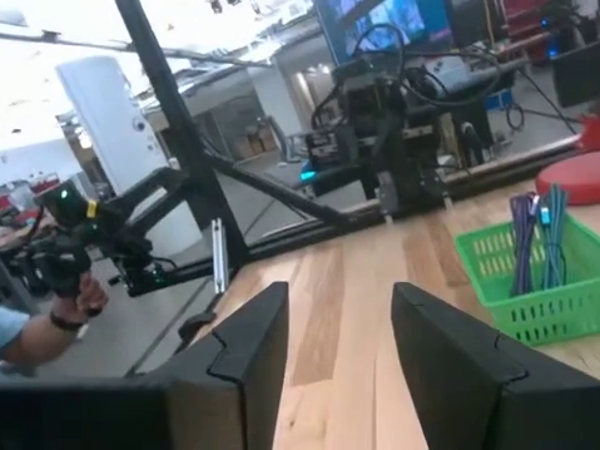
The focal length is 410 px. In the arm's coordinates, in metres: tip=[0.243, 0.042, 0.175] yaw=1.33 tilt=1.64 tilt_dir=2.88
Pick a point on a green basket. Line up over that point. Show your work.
Green basket: at (550, 316)
Spot straight below the gripper: below the image
Error right in the image ≈ 0.139 m
Error up in the image ≈ 0.182 m
Image right, in the arm's axes = (cos(yaw), sin(yaw)) = (cos(1.33), sin(1.33)) = (0.238, 0.971)
Image up, in the arm's axes = (-sin(yaw), cos(yaw)) = (-0.971, 0.238)
Move = error right × image right + error up × image up = 0.139 × (0.238, 0.971) + 0.182 × (-0.971, 0.238) = (-0.144, 0.178) m
Target = tip + move = (0.243, 0.042) + (-0.144, 0.178) = (0.099, 0.220) m
Length of the move = √((-0.144)² + 0.178²) = 0.229 m
Already lined up (within 0.02 m)? 0.229 ≥ 0.02, so no
